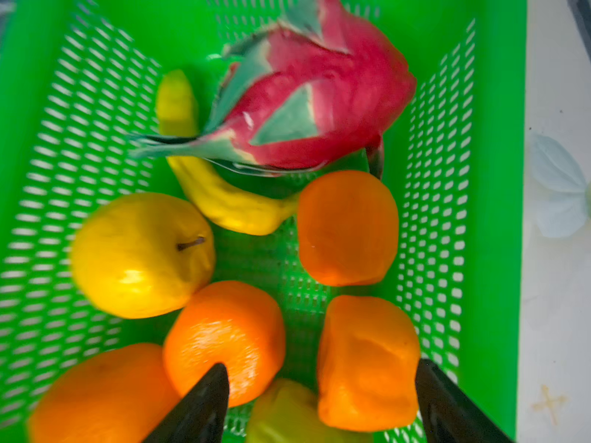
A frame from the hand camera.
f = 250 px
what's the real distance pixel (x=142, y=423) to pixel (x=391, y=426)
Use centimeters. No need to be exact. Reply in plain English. Going straight from pixel (x=142, y=423) to pixel (x=391, y=426) covers 14 cm.
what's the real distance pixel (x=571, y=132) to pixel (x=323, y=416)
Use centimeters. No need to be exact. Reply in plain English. Going straight from pixel (x=571, y=132) to pixel (x=323, y=416) covers 29 cm.
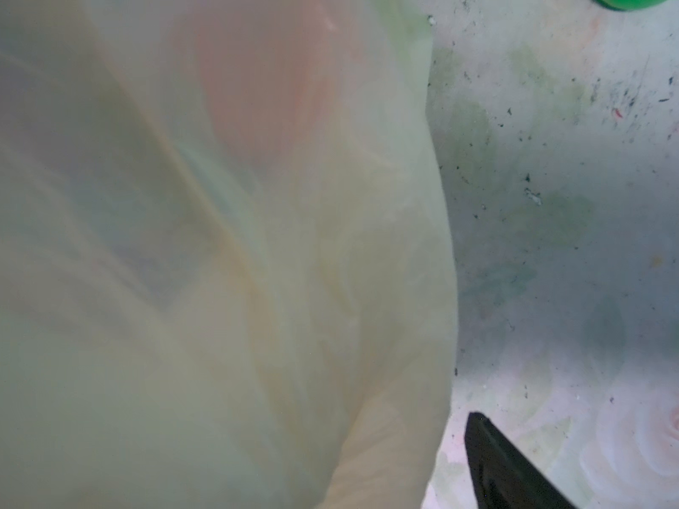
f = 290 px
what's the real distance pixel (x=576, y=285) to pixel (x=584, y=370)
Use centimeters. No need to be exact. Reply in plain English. Going straight from pixel (x=576, y=285) to pixel (x=584, y=370) covers 5 cm.
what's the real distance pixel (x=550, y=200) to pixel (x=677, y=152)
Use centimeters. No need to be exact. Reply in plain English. Going straight from pixel (x=550, y=200) to pixel (x=677, y=152) covers 8 cm.
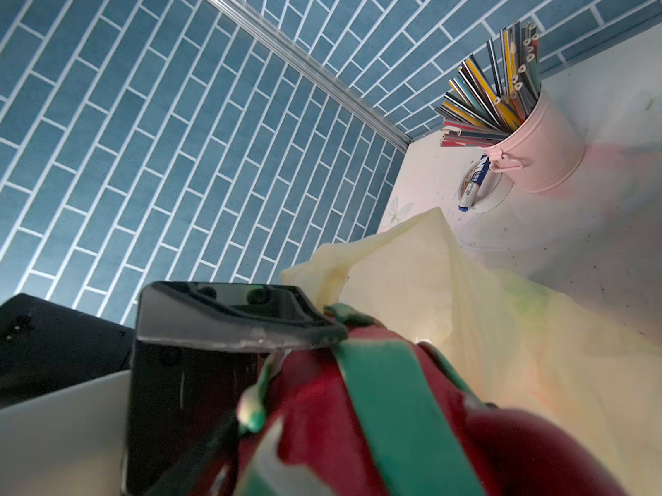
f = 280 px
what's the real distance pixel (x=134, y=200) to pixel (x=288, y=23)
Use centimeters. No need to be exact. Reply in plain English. Going straight from pixel (x=134, y=200) to pixel (x=288, y=23) covers 49 cm.
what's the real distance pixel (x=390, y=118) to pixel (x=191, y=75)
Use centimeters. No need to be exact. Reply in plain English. Going straight from pixel (x=390, y=118) to pixel (x=191, y=75) covers 49 cm.
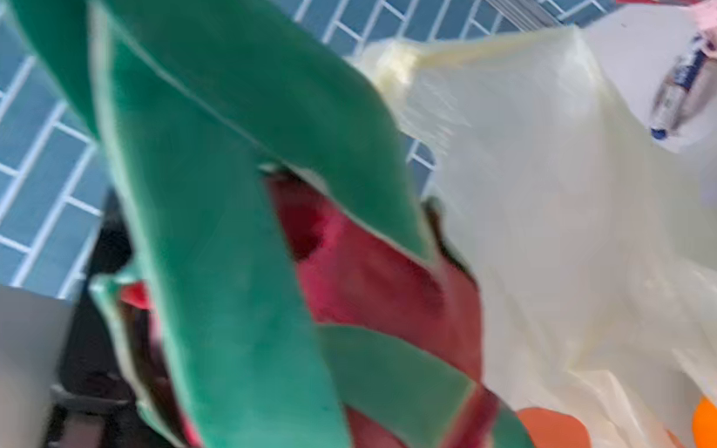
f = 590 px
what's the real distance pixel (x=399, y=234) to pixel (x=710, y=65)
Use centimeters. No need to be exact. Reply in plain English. Going straight from pixel (x=399, y=234) to pixel (x=710, y=65) covers 51 cm.
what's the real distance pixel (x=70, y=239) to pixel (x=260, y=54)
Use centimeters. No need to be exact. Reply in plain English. Going straight from pixel (x=70, y=239) to pixel (x=260, y=54) covers 70 cm.
